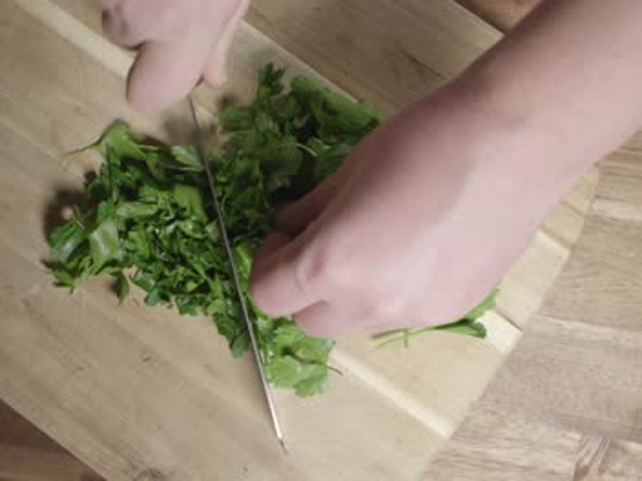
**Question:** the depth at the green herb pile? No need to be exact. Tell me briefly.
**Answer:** It's roughly 63 centimetres from the lens.

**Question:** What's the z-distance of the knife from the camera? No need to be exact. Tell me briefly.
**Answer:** Estimated at 62 centimetres.

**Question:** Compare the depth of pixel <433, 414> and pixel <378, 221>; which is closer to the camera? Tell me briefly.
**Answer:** pixel <378, 221>

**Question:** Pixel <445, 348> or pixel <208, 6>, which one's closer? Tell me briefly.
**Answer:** Pixel <208, 6>, by the look of it.

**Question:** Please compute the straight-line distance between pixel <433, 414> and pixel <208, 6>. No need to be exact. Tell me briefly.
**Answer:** Approximately 25 centimetres.

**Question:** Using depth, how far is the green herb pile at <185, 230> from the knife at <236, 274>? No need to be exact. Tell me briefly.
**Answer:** approx 4 centimetres

